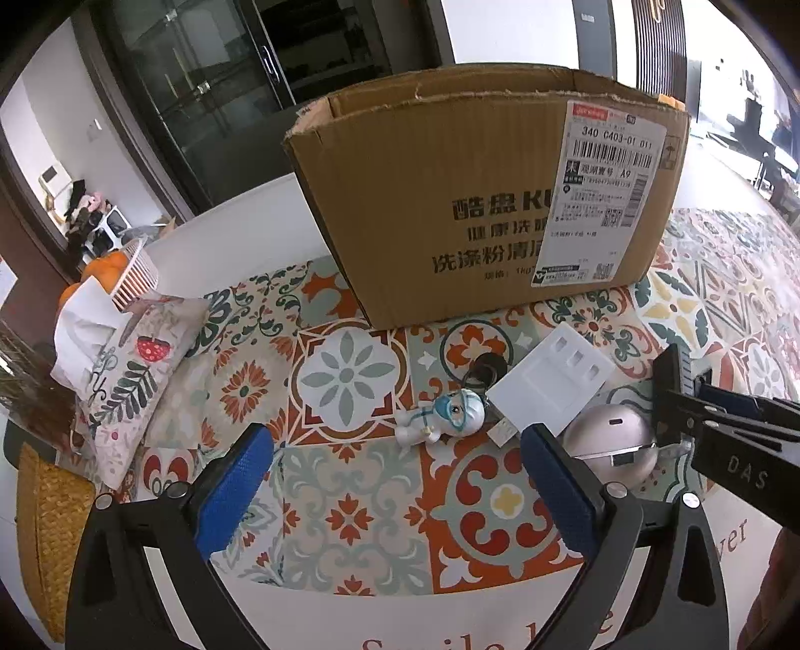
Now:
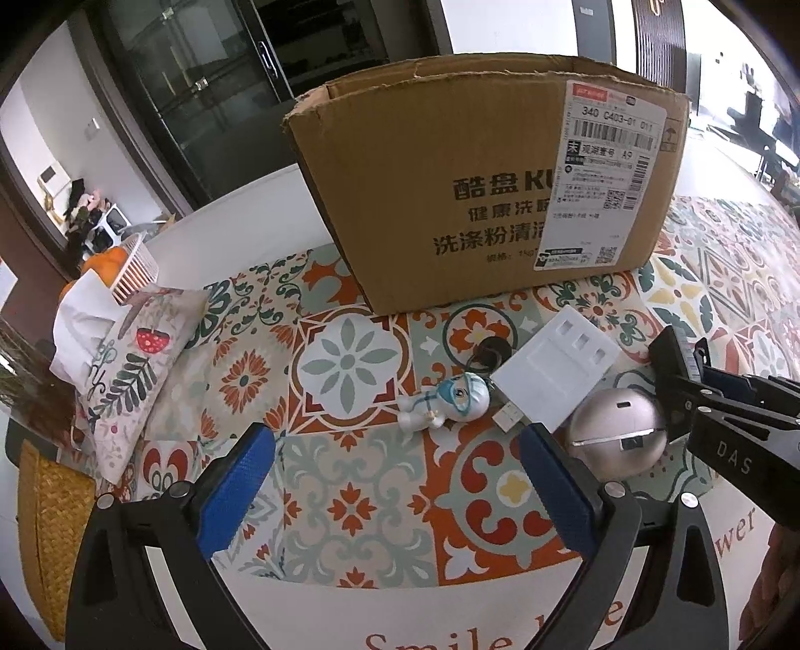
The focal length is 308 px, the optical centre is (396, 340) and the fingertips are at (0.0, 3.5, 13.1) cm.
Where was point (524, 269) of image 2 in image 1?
[521, 286]
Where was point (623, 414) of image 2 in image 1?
[615, 431]
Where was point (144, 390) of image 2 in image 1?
[145, 397]
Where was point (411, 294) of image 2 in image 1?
[410, 309]
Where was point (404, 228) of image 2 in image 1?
[403, 247]
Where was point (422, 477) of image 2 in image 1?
[418, 489]
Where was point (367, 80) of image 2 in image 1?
[369, 93]
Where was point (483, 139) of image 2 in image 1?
[482, 160]
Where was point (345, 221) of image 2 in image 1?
[345, 237]
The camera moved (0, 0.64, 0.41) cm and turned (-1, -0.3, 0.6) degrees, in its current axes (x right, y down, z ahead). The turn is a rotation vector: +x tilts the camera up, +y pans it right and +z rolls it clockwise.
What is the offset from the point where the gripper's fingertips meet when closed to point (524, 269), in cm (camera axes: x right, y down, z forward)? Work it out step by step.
In image 1: (521, 286)
Lens distortion: too large to triangulate
Estimated depth ≈ 18.9 cm
Right of the camera ≈ 8.5 cm
Down from the camera ≈ -4.7 cm
From the fingertips = (right, down, depth) - fingertips = (8.5, -4.7, 18.9) - (0.0, 3.5, 13.1) = (8.5, -8.2, 5.8) cm
If I closed now, would that point be between the fingertips? no
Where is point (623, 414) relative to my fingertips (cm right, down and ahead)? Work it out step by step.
In image 1: (615, 431)
Lens distortion: too large to triangulate
Estimated depth ≈ 12.3 cm
Right of the camera ≈ 11.7 cm
Down from the camera ≈ 3.8 cm
From the fingertips = (right, down, depth) - fingertips = (11.7, 3.8, 12.3) - (0.0, 3.5, 13.1) = (11.7, 0.3, -0.8) cm
If I closed now, would that point be between the fingertips? no
